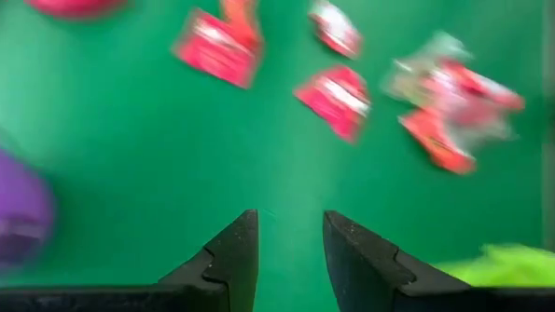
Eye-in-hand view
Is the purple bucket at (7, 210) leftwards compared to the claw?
Yep

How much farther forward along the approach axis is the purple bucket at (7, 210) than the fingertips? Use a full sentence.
For the fingertips to be even with the purple bucket at (7, 210), the arm must advance 10.1 centimetres.

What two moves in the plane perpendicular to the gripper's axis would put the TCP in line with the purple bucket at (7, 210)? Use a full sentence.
In the gripper's own frame, pointing the fingers straight at the purple bucket at (7, 210) calls for a shift of 20.1 centimetres left and 4.8 centimetres down.

